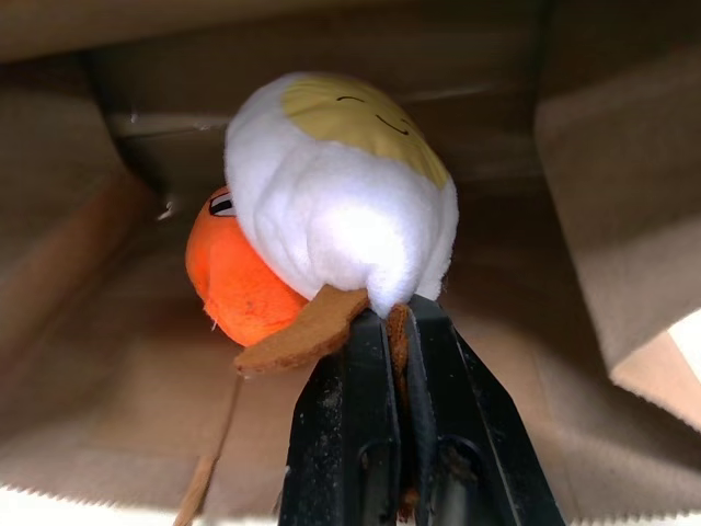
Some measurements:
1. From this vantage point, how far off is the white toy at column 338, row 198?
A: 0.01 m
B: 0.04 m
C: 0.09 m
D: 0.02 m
C: 0.09 m
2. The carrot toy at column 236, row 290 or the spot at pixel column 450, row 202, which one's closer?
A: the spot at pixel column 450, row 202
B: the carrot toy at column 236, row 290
A: the spot at pixel column 450, row 202
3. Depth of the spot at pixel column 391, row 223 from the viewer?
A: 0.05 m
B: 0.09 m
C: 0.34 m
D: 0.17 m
B: 0.09 m
